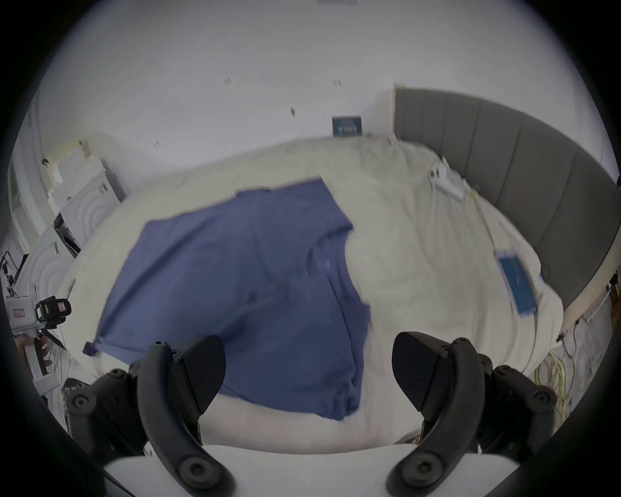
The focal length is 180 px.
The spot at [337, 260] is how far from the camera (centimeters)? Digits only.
31
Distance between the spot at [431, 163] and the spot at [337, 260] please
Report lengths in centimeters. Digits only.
53
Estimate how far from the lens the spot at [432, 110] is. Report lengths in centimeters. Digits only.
47
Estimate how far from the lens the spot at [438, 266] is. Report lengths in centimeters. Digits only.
27
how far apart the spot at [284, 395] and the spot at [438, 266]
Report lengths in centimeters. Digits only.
31
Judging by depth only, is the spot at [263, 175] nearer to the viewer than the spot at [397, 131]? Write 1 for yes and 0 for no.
1
